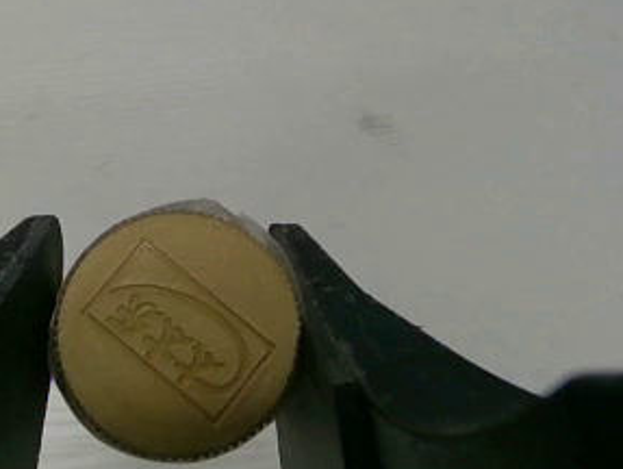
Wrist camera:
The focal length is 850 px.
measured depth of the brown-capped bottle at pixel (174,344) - 0.100 m.
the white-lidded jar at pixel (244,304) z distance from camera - Can't see any white-lidded jar.
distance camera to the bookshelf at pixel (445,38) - Not in this picture.
